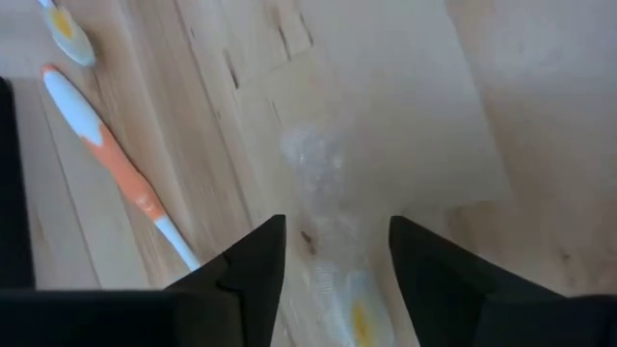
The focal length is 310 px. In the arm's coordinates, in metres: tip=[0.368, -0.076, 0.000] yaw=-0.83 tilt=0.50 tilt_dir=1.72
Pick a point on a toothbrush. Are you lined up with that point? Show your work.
Toothbrush: at (71, 40)
Going straight down, the gripper lands at: (348, 220)
Error right in the image ~ -0.142 m
Error up in the image ~ 0.081 m
Image right, in the arm's axes = (cos(yaw), sin(yaw)) = (cos(-0.83), sin(-0.83)) = (0.675, -0.738)
Image up, in the arm's axes = (-sin(yaw), cos(yaw)) = (0.738, 0.675)
Move = error right * image right + error up * image up = -0.142 * (0.675, -0.738) + 0.081 * (0.738, 0.675) = (-0.036, 0.159) m
Target = tip + move = (0.368, -0.076) + (-0.036, 0.159) = (0.332, 0.083) m
Distance to move = sqrt((-0.036)**2 + 0.159**2) = 0.163 m
Lined up (within 0.02 m)? 0.163 >= 0.02, so no
